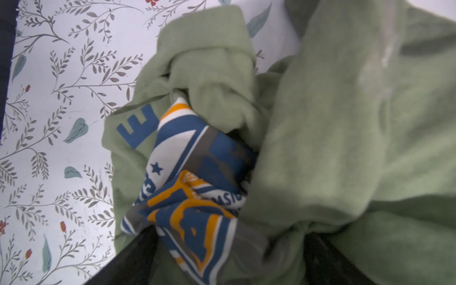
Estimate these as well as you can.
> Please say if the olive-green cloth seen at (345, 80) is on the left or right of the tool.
right
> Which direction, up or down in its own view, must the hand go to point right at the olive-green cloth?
up
